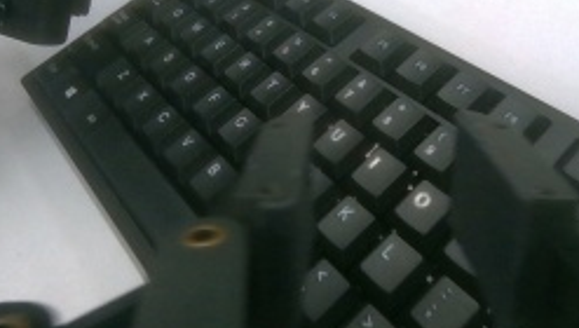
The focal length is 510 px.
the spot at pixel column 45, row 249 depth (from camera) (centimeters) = 20.9
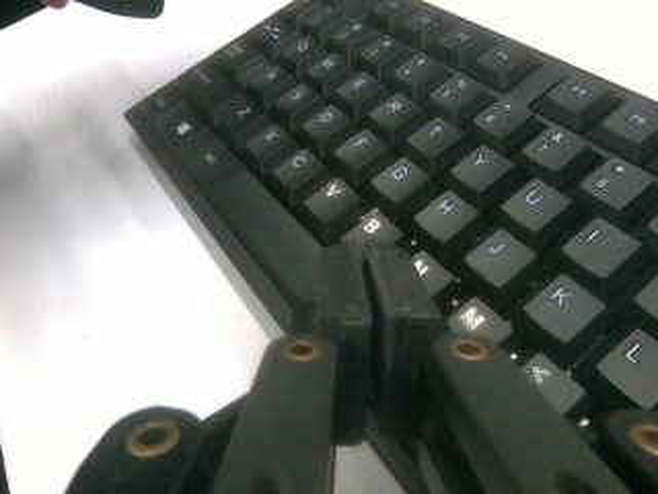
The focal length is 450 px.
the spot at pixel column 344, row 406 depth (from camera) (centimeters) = 7.3
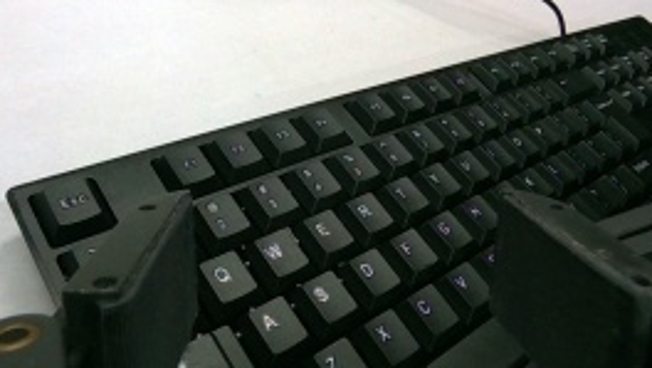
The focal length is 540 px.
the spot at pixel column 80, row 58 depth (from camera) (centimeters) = 22.1
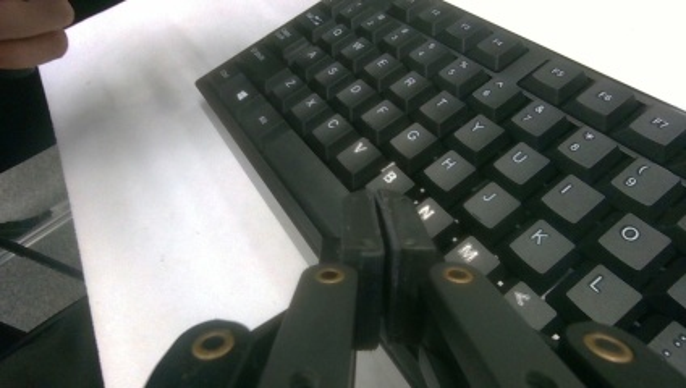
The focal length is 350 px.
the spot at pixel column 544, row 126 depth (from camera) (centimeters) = 12.3
